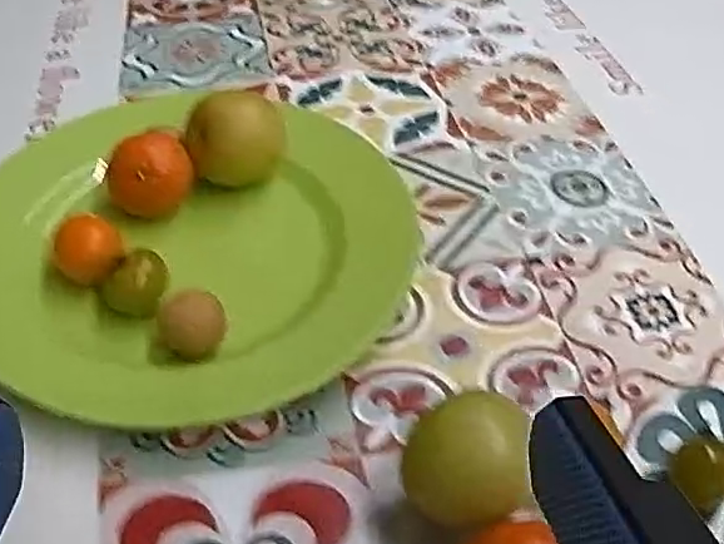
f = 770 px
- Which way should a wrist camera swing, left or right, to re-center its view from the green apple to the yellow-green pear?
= left
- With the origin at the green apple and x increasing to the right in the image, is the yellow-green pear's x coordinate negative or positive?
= negative
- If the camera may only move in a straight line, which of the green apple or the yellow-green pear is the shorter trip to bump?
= the green apple
